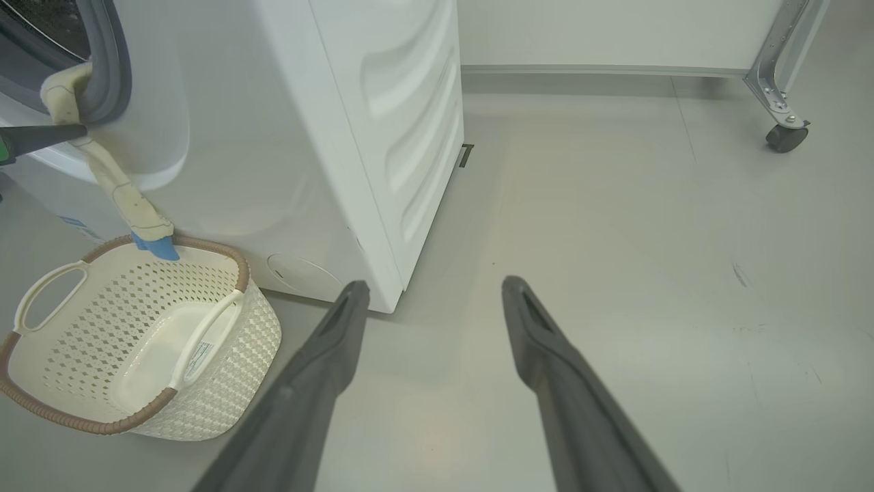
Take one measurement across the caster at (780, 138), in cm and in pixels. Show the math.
Actual size ≈ 6.2 cm
Edges: (766, 137), (802, 141)
Apparent size = √((802 - 766)² + (141 - 137)²) = 36 px
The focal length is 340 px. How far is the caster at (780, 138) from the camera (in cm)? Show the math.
Distance from the camera = focal length · actual size / apparent size = 340 · 6.2 / 36 = 58.6 cm
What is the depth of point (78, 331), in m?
0.44
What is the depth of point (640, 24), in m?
0.66
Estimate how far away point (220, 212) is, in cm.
36.5
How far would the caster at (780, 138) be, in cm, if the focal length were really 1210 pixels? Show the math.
Distance from the camera = focal length · actual size / apparent size = 1210 · 6.2 / 36 = 208.4 cm
